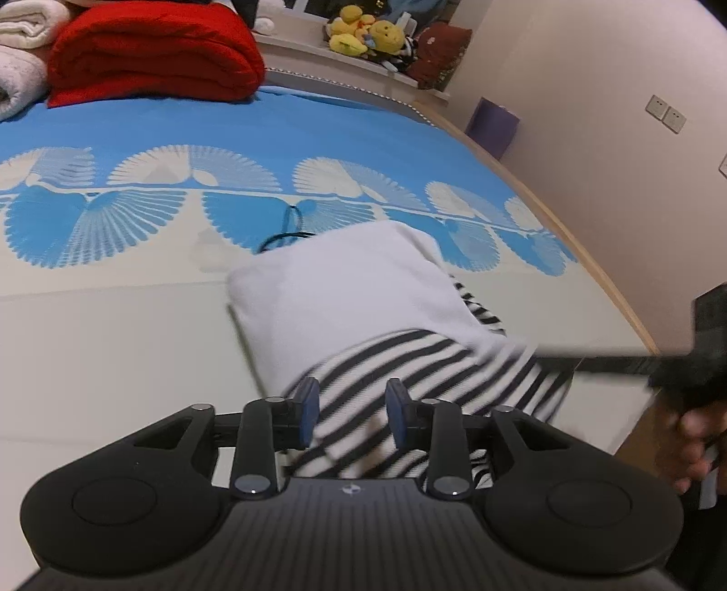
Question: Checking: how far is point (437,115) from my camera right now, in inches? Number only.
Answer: 50.0

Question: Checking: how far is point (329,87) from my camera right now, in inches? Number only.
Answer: 42.2

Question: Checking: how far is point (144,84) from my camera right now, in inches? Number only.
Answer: 21.4

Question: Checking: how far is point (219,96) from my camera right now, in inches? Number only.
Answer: 26.1

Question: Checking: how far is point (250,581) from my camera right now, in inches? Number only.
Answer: 1.4

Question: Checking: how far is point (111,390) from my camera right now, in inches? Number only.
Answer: 8.1

